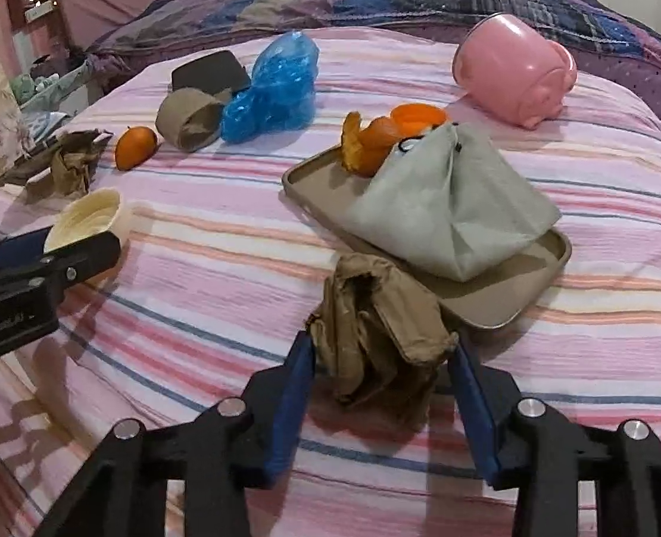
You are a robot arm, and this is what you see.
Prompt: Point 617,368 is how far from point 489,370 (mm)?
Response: 70

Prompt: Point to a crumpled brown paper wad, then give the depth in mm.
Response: 378,328, 109 mm

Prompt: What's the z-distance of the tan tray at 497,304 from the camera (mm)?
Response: 133

